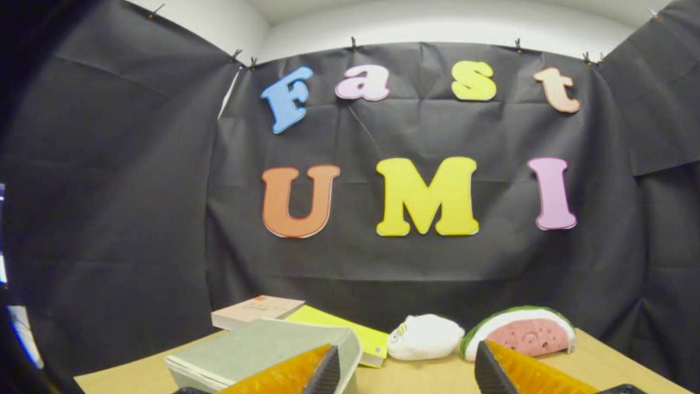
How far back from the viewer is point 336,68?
42.86 inches

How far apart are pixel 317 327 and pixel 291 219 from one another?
616mm

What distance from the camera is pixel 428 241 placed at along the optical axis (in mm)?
843

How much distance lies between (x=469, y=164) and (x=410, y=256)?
400 millimetres

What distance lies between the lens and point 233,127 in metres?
1.12

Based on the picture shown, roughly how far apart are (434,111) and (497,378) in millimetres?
979

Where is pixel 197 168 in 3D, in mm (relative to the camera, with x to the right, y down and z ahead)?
(-658, -161, 1052)

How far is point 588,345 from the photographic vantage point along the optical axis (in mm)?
368

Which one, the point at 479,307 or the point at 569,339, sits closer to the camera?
the point at 569,339

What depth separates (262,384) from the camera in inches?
3.53

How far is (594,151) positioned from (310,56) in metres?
1.28

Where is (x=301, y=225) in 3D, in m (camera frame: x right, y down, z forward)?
(-0.173, 0.111, 0.965)

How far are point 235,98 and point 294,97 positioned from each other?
1.054 feet

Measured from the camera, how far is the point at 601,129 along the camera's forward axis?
2.340ft

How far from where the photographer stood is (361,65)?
1060mm

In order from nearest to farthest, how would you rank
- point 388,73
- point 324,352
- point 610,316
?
point 324,352 → point 610,316 → point 388,73

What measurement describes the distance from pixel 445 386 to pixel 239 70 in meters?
1.64

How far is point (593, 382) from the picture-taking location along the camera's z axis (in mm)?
223

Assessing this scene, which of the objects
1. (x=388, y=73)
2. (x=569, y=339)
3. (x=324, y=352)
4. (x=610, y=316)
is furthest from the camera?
(x=388, y=73)

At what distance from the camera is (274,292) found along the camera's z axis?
0.94 m

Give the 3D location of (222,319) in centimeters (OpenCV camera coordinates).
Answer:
(-32.6, 31.3, 55.7)

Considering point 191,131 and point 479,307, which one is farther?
point 191,131
